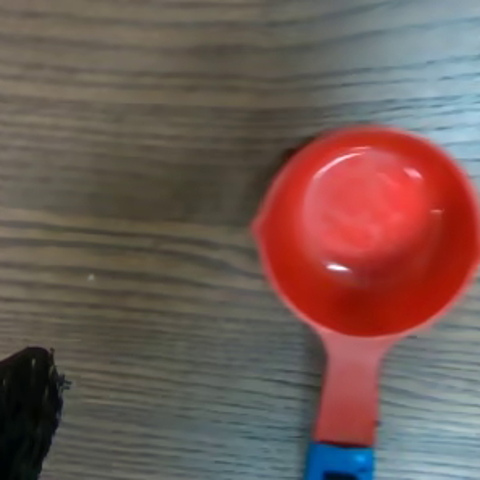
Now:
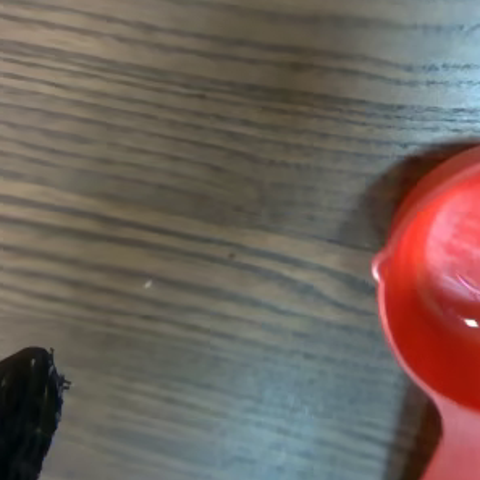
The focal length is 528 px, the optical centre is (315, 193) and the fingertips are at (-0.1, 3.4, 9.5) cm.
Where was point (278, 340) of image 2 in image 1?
[204, 309]
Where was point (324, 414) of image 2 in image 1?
[248, 367]
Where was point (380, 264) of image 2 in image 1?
[257, 227]
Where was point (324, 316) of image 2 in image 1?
[238, 285]
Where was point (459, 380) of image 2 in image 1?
[337, 315]
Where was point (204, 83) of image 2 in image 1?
[119, 108]
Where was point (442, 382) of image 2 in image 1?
[325, 318]
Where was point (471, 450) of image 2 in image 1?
[351, 365]
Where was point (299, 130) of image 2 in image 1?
[198, 137]
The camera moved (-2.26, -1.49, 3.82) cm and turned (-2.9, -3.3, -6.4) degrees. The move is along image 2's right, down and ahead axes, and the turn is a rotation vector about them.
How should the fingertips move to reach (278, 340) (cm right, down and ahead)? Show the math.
In image 1: (204, 309)
Lens distortion: small
Corrected for the turn = (204, 309) rotated by (2.9, 3.3, 6.4) degrees = (226, 269)
Disparity in y = 269 - 340 = -71 px
Pixels from centre = 269 - 193 = 76 px
Depth = (focal length * move down - pixels from centre * move ahead) / disparity = (528 * (-1.49) - 76 * 3.82) / (-71) = (-786.72 - 290.32) / (-71) = -1077.04 / (-71) = 15.2 cm
Right of the camera = (x - centre x) * depth / focal length = (278 - 315) * 15.2 / 528 = -1.1 cm
Down from the camera = (y - centre y) * depth / focal length = (340 - 193) * 15.2 / 528 = 4.2 cm
From the fingertips = (right, down, depth) - fingertips = (-1.1, 4.2, 15.2) - (-0.1, 3.4, 9.5) = (-1.0, 0.8, 5.7) cm
Between the fingers? no
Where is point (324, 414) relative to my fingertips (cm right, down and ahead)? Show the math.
In image 1: (248, 367)
Lens distortion: small
Corrected for the turn = (248, 367) rotated by (2.9, 3.3, 6.4) degrees = (262, 330)
Disparity in y = 330 - 414 = -84 px
Pixels from centre = 330 - 193 = 137 px
Depth = (focal length * move down - pixels from centre * move ahead) / disparity = (528 * (-1.49) - 137 * 3.82) / (-84) = (-786.72 - 523.34) / (-84) = -1310.06 / (-84) = 15.6 cm
Right of the camera = (x - centre x) * depth / focal length = (324 - 315) * 15.6 / 528 = 0.3 cm
Down from the camera = (y - centre y) * depth / focal length = (414 - 193) * 15.6 / 528 = 6.5 cm
From the fingertips = (right, down, depth) - fingertips = (0.3, 6.5, 15.6) - (-0.1, 3.4, 9.5) = (0.4, 3.1, 6.1) cm
Between the fingers? no
